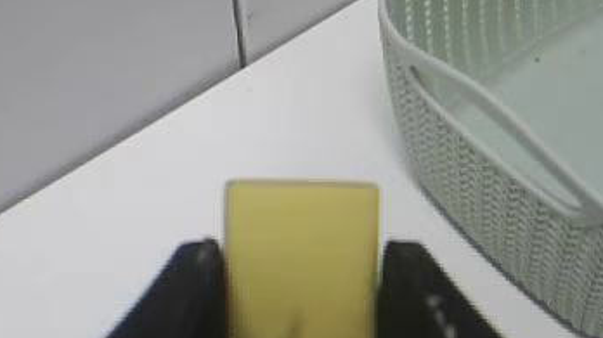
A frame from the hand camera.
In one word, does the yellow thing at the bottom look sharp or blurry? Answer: Blurry
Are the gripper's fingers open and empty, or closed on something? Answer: Closed on a yellow object
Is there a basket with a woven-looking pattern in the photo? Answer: Yes, there is a pale green-grey basket with a woven-looking pattern on the right.
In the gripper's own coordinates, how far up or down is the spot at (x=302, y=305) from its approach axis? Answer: up by 0.7 cm
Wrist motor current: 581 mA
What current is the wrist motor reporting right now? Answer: The wrist motor is reporting a current of 581 mA.
